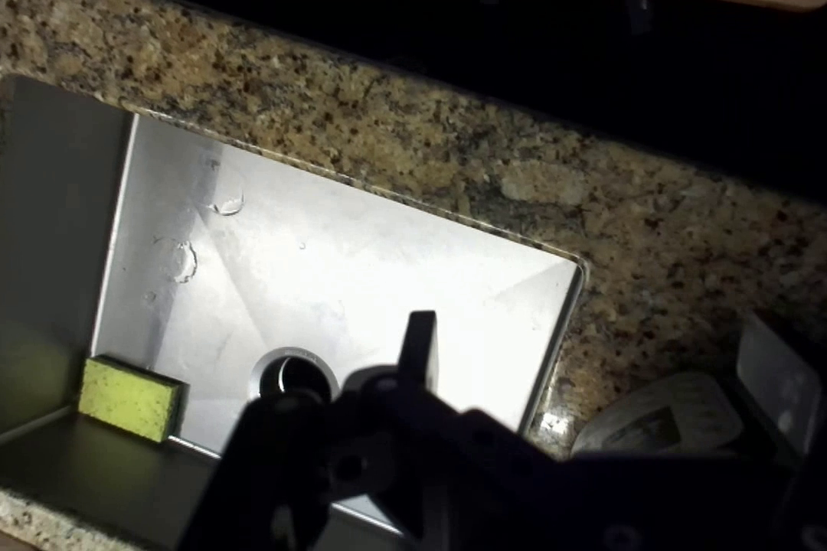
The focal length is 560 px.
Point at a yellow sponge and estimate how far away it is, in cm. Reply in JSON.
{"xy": [131, 399], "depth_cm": 67.2}
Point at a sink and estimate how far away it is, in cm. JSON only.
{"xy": [376, 244], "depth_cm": 60.7}
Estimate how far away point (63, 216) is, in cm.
58.5
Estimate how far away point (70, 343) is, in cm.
65.3
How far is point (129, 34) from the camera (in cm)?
44.7
